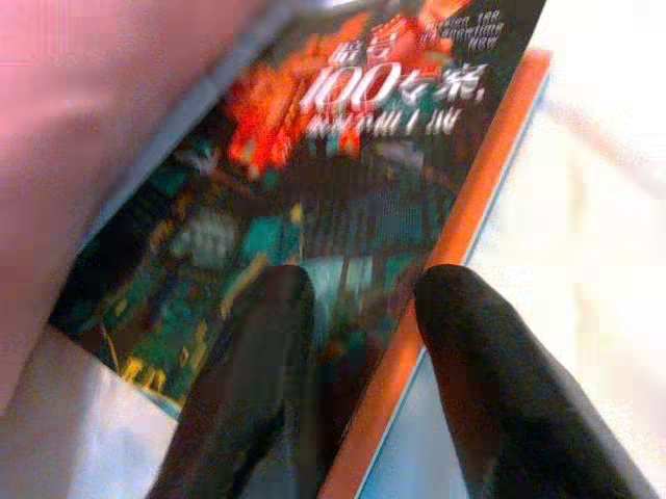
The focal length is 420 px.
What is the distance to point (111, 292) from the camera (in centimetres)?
14.0

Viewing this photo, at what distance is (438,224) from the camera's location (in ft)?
0.383

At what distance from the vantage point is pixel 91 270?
0.490 feet

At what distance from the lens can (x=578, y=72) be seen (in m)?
0.159

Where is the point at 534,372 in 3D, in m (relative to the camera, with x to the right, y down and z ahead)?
(0.030, 0.019, 0.062)

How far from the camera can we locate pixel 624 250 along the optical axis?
125 mm

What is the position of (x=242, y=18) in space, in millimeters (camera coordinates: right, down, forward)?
(-39, -100, 184)

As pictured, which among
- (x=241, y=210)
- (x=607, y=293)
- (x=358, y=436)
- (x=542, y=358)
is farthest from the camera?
(x=241, y=210)

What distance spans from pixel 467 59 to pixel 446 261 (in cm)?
7.2

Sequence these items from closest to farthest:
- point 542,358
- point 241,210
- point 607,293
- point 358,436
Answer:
point 542,358 < point 358,436 < point 607,293 < point 241,210

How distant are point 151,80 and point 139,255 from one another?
0.062 meters

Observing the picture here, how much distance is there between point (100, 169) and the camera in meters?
0.136

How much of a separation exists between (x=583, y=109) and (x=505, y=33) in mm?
40

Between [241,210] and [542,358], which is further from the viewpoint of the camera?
[241,210]

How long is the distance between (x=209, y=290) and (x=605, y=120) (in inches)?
5.84

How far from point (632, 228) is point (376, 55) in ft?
0.349

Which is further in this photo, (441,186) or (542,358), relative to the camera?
(441,186)

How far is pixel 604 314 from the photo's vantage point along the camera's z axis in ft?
0.380

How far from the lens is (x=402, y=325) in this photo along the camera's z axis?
4.04 inches

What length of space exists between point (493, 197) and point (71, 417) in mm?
147

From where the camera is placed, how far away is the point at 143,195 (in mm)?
163

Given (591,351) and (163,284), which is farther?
(163,284)

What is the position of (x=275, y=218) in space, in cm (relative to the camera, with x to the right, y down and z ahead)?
(-1.8, -0.9, 13.5)
